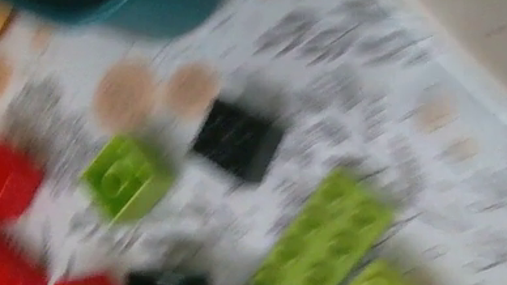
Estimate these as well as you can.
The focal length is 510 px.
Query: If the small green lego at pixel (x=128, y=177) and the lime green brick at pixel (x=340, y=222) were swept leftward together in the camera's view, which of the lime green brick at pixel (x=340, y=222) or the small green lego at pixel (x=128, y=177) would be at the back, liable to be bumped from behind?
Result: the lime green brick
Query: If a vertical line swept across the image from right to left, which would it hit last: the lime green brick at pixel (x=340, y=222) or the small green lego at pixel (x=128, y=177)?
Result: the small green lego
